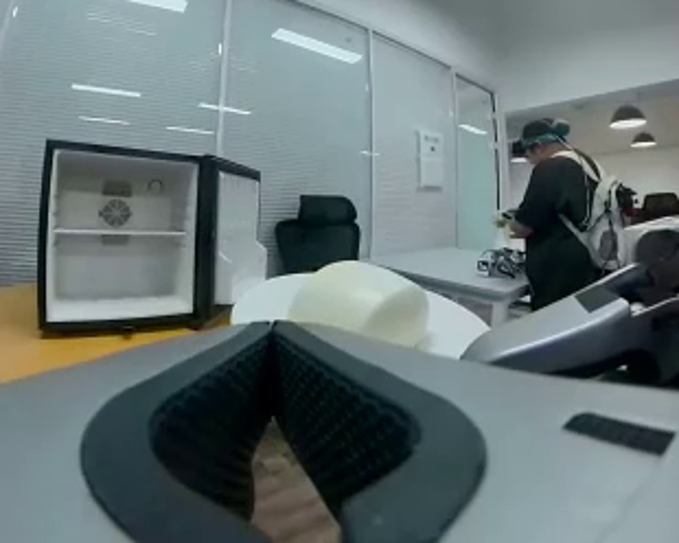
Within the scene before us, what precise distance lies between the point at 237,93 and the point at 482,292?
1474mm

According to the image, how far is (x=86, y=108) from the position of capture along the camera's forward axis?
100.2 cm

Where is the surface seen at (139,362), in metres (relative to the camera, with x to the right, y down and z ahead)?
(-0.052, 0.028, 0.082)

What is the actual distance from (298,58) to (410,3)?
1432 millimetres

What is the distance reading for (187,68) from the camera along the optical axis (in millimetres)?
1236

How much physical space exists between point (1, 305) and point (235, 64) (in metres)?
1.467

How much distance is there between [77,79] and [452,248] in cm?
265.8

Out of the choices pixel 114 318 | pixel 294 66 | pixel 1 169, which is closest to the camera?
pixel 114 318

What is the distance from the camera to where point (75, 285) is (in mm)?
781

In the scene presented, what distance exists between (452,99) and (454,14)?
0.979 m

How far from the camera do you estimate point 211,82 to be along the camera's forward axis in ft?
4.359

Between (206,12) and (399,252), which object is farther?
(399,252)

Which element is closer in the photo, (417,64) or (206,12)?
(206,12)

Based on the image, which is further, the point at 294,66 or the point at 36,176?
the point at 294,66

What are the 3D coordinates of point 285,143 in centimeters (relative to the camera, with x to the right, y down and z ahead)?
(-27.7, -67.9, 166.0)

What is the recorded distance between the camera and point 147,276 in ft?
3.037

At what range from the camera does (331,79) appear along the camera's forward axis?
1.790 metres

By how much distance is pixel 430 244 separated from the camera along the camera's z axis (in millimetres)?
2637

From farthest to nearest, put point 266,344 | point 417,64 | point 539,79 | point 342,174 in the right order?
point 539,79
point 417,64
point 342,174
point 266,344

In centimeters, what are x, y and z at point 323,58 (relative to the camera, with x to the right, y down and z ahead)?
(-5.9, -127.9, 172.3)

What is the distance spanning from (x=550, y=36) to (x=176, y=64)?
149.47 inches

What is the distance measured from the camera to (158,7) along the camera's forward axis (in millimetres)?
1066

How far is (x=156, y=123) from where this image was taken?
121.1 cm
